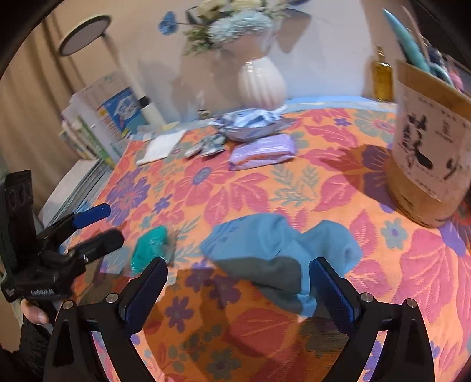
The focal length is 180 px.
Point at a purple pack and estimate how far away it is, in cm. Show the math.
Pixel: (262, 152)
Opposite edges: (228, 160), (295, 145)
Size in the image = √((295 − 228)² + (160 − 145)²) = 69 px
Real size ≈ 8.3 cm
Distance = focal length × real size ÷ size in the image = 180 × 8.3 ÷ 69 = 21.7 cm
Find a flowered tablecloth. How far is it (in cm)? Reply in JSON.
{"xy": [324, 182], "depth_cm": 16.7}
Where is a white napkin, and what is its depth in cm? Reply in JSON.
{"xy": [162, 145], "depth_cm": 37.7}
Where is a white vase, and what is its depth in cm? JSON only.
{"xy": [260, 83], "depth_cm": 26.1}
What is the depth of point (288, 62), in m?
0.295
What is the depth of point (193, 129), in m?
0.385
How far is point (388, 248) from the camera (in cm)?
10.2
